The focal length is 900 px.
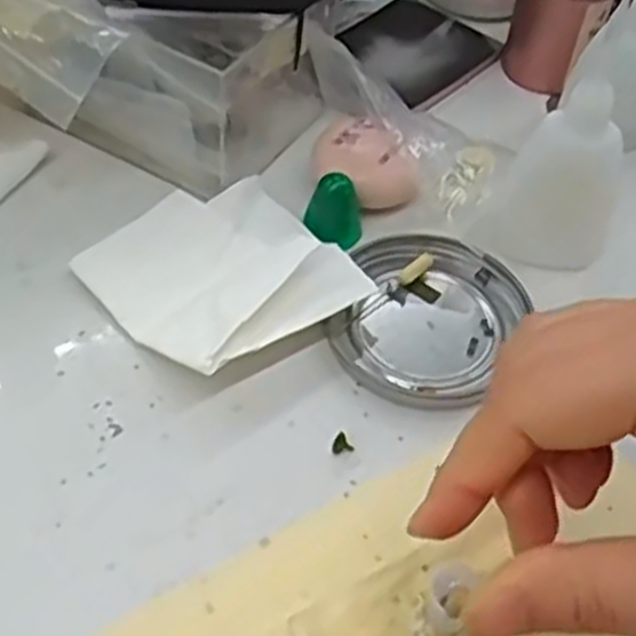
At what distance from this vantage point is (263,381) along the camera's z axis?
1.078 ft

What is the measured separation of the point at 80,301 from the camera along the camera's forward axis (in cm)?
34.6

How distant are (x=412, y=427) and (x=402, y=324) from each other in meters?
0.048

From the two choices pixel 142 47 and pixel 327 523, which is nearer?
pixel 327 523

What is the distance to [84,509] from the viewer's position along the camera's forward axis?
11.57 inches

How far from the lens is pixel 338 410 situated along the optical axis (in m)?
0.324

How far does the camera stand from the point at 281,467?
1.013 feet

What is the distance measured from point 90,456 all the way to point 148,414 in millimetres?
24

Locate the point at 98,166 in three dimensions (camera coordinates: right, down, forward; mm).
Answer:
(-98, -68, 401)

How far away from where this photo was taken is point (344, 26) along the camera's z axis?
1.594ft

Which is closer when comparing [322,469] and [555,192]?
[322,469]

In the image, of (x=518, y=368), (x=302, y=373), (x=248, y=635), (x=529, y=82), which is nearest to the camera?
(x=518, y=368)

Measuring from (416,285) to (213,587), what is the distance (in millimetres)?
144

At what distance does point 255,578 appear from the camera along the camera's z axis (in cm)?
28.3

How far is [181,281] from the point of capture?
349 millimetres

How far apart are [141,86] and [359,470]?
17.7 centimetres

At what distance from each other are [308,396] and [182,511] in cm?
6.1

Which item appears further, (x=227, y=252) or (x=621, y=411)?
(x=227, y=252)

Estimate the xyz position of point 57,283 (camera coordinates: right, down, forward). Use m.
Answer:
(-0.101, -0.014, 0.352)

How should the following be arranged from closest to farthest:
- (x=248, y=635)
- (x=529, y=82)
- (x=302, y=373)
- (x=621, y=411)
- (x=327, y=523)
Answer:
(x=621, y=411), (x=248, y=635), (x=327, y=523), (x=302, y=373), (x=529, y=82)

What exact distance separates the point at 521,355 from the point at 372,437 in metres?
0.106

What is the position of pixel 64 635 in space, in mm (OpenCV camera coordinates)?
(-73, 92, 269)

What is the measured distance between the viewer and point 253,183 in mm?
383
